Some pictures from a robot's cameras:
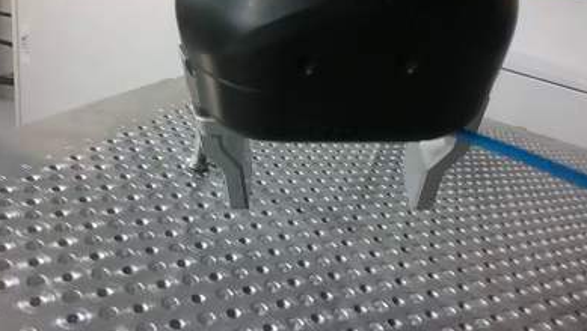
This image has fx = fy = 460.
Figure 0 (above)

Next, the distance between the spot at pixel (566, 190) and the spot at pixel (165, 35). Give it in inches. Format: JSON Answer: {"answer_in": 45.6}
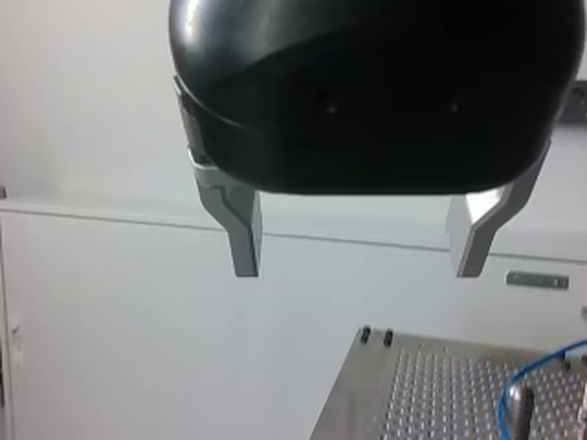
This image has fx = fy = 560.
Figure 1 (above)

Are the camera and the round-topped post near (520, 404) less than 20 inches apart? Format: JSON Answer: {"answer": true}
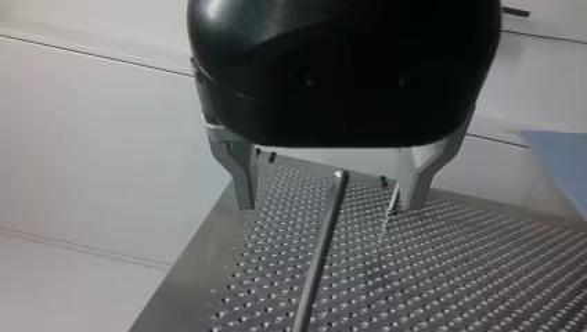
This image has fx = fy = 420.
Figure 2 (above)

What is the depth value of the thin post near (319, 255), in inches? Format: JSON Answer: {"answer_in": 12.7}
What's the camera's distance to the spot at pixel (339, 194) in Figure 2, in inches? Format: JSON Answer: {"answer_in": 11.9}
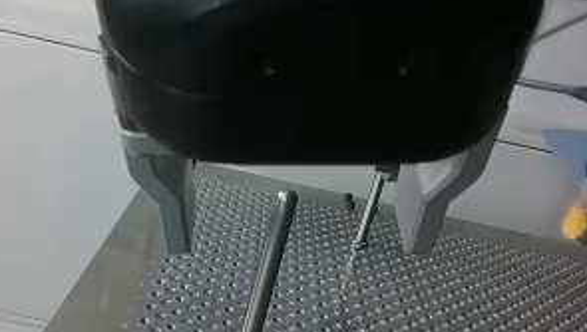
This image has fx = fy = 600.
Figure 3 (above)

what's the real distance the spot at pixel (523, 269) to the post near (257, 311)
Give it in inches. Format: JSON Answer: {"answer_in": 19.2}
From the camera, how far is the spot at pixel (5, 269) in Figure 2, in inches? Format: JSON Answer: {"answer_in": 52.1}
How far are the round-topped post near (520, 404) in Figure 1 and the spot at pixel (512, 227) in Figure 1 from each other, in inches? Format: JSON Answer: {"answer_in": 46.5}
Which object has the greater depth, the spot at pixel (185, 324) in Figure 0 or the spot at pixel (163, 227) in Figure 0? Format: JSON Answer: {"answer": "spot at pixel (163, 227) in Figure 0"}
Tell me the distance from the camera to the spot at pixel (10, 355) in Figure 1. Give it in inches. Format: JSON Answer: {"answer_in": 58.8}
